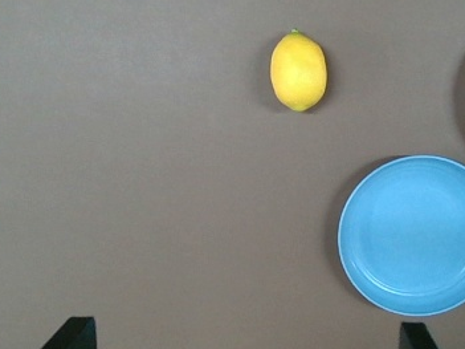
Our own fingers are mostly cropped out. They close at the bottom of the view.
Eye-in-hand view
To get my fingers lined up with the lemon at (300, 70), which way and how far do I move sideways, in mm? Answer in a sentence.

The side-to-side move that centers the gripper on the lemon at (300, 70) is 30 millimeters to the right.

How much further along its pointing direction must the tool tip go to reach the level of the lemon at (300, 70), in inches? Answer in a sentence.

Projected onto the approach axis, the distance from the fingertips to the lemon at (300, 70) comes to 15.9 inches.

